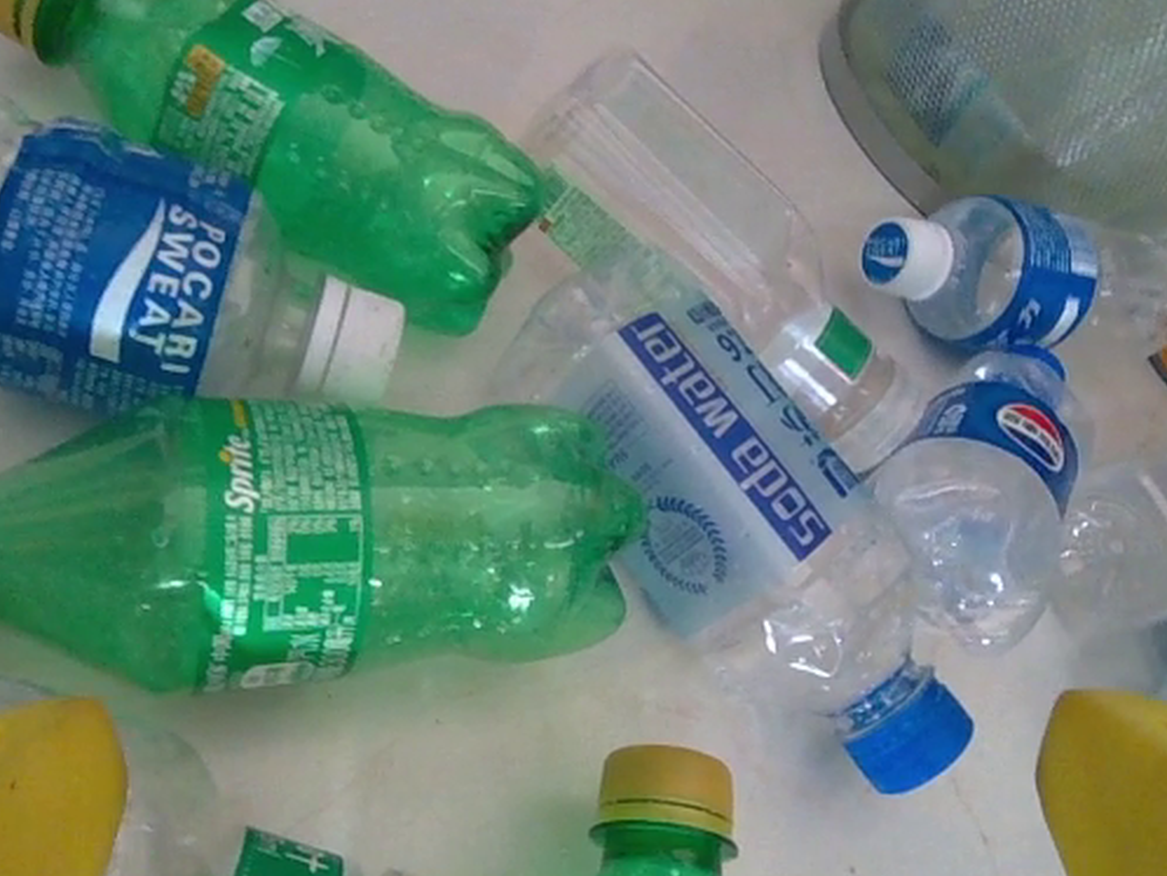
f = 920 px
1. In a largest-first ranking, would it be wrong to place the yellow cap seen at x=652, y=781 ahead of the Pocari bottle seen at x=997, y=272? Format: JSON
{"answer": "yes"}
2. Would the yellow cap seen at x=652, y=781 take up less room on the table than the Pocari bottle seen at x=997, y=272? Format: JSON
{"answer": "yes"}
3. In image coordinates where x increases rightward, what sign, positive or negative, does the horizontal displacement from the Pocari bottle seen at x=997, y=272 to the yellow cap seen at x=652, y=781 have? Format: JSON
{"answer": "negative"}
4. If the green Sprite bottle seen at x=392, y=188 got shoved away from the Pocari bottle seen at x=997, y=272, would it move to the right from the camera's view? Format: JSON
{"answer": "no"}
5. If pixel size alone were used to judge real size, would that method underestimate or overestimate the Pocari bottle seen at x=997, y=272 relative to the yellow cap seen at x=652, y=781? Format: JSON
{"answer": "underestimate"}
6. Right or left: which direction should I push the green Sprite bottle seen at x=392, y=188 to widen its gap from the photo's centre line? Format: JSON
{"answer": "left"}
